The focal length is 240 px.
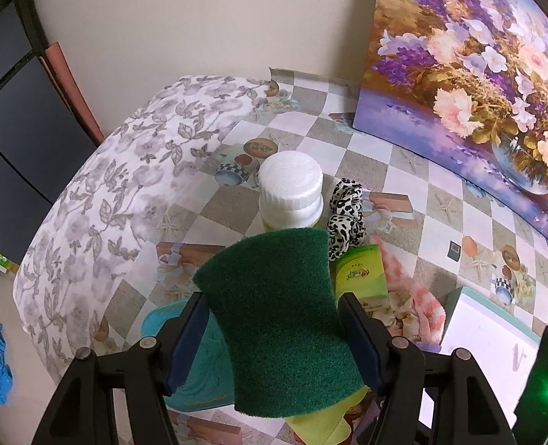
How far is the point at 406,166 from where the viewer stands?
305 mm

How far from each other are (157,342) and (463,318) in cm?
30.1

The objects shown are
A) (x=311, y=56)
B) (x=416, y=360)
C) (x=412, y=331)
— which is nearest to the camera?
(x=416, y=360)

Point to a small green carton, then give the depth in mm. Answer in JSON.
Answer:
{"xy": [360, 274], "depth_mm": 197}

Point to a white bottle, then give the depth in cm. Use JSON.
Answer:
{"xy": [292, 190], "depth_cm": 17.1}

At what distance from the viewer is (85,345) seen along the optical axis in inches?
8.06

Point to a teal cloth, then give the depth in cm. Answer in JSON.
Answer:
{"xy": [204, 359], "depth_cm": 12.9}

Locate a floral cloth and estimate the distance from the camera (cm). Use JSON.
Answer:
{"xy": [118, 183], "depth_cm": 33.5}

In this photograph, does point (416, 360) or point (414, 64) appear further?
point (414, 64)

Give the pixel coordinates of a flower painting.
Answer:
[464, 87]

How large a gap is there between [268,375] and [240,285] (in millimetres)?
46

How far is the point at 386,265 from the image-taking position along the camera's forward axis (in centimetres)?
22.1

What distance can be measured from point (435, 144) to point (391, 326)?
0.941 ft

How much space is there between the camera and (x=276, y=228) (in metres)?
0.208

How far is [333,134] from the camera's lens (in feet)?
1.131

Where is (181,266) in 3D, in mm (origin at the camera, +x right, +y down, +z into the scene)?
(-108, 50, 256)

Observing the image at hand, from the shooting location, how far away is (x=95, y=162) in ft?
1.239

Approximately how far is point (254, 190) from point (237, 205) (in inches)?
1.24

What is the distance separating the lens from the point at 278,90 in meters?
0.406

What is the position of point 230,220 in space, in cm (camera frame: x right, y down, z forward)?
(-5.3, -0.2, 28.0)

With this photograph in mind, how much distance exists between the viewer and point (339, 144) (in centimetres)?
33.3

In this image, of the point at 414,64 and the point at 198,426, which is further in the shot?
the point at 414,64
